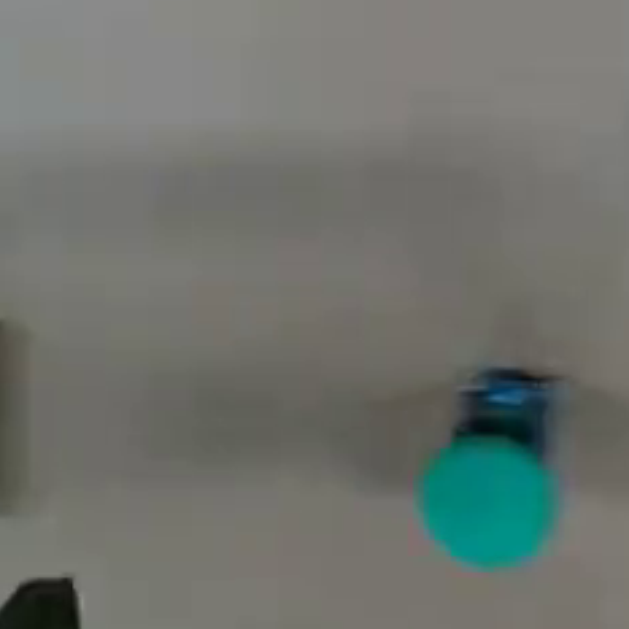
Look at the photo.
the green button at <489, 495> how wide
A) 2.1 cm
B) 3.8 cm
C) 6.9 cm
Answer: B
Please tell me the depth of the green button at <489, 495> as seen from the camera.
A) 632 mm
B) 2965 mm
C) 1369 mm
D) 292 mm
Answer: D
